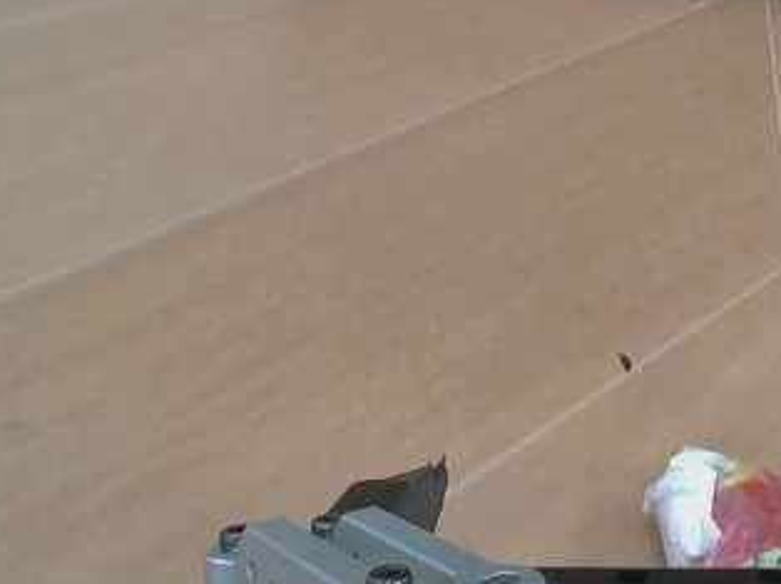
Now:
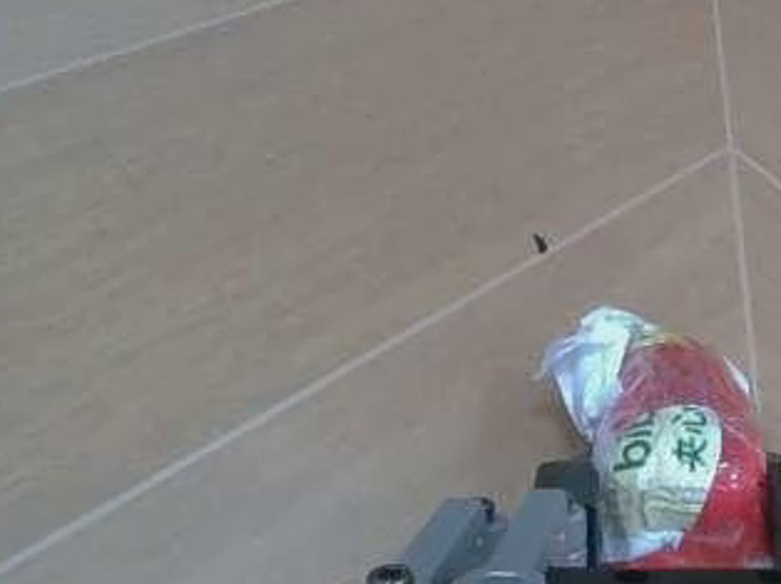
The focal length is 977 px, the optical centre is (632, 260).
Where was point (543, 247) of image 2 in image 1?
[627, 366]
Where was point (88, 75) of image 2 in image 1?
[227, 215]
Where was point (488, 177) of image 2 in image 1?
[577, 299]
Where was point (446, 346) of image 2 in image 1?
[545, 462]
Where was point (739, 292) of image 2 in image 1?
out of view
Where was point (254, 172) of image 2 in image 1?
[373, 302]
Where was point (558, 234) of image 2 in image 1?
[641, 353]
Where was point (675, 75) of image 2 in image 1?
[744, 190]
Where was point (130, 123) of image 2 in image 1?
[265, 259]
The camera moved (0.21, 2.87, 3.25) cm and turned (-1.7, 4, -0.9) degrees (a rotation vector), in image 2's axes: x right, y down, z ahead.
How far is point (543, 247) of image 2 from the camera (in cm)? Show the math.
Match in image 1: (627, 366)
Lens distortion: small
With the camera's turn undone = (627, 366) rotated by (1.7, -4, 0.9) degrees = (557, 336)
Shift in y = 336 − 247 = 89 px
Pixels from centre = 336 − 260 = 76 px
Depth = (focal length × move down − pixels from centre × move ahead) / shift = (977 × 2.87 − 76 × 3.25) / 89 = (2803.99 − 247) / 89 = 2556.99 / 89 = 28.7 cm
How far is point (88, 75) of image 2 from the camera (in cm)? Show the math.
Match in image 1: (227, 215)
Lens distortion: small
With the camera's turn undone = (227, 215) rotated by (1.7, -4, 0.9) degrees = (145, 177)
Shift in y = 177 − 75 = 102 px
Pixels from centre = 177 − 260 = -83 px
Depth = (focal length × move down − pixels from centre × move ahead) / shift = (977 × 2.87 − (-83) × 3.25) / 102 = (2803.99 − (-269.75)) / 102 = 3073.74 / 102 = 30.1 cm
